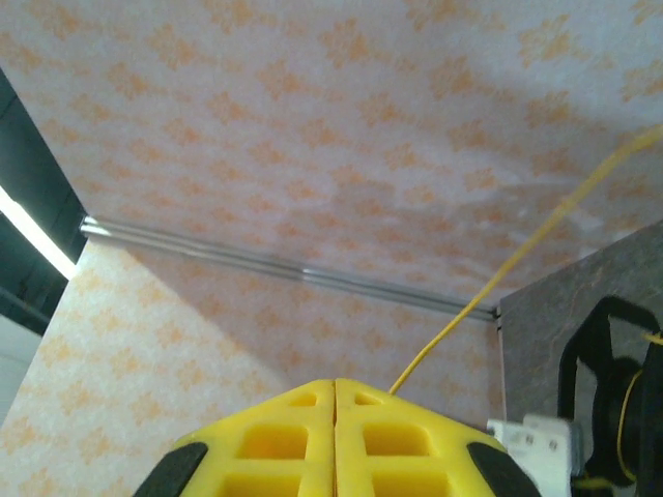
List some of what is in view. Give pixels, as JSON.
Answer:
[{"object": "cable", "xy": [539, 233]}]

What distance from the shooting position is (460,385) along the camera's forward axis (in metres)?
0.926

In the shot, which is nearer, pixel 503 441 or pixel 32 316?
pixel 503 441

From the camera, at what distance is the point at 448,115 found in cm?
49.0

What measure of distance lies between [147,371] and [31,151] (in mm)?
2945

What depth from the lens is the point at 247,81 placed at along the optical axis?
48.2 centimetres

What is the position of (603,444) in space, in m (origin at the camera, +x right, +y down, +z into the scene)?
(0.268, 0.200, 0.401)

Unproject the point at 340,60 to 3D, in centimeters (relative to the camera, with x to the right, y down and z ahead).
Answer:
(0.5, -20.2, 44.1)

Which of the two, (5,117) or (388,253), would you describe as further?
(5,117)

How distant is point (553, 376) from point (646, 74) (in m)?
0.536

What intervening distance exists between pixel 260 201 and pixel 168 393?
410mm

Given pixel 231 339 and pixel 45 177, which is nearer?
pixel 231 339

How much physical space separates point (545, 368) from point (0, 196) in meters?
2.622

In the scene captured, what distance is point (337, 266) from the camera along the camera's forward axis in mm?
912

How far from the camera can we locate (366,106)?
493mm

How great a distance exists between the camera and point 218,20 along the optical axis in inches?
16.46

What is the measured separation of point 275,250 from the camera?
0.881m

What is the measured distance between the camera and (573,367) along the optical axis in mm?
397
